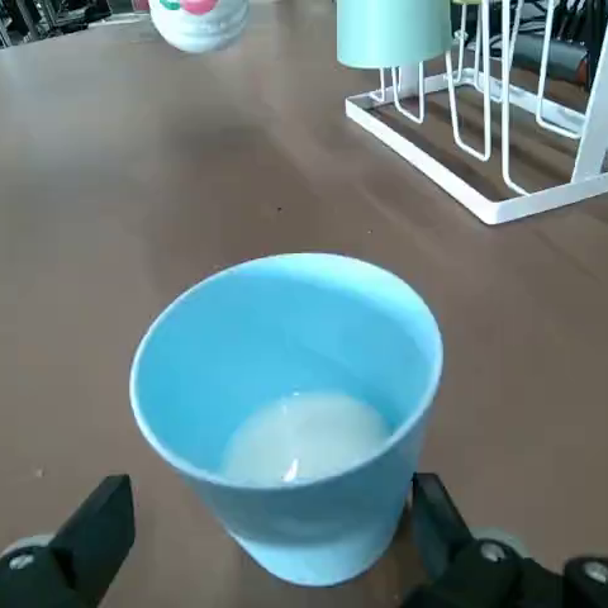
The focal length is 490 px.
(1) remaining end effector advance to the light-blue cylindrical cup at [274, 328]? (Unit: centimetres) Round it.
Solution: 1 cm
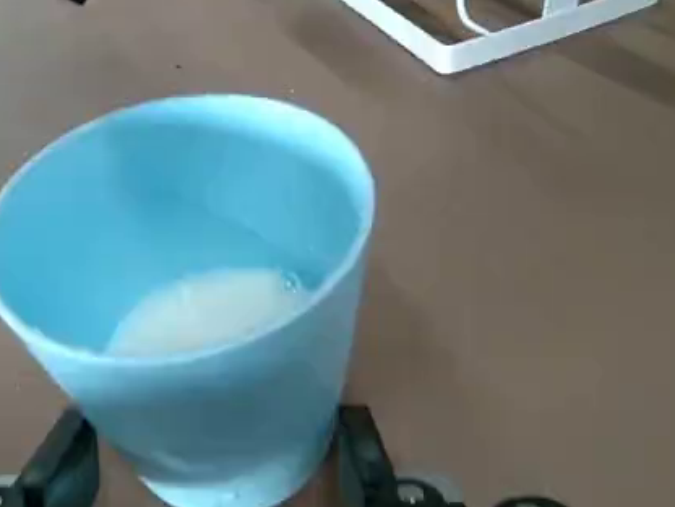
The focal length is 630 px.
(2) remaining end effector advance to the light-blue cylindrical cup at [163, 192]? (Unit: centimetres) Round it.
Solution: 1 cm
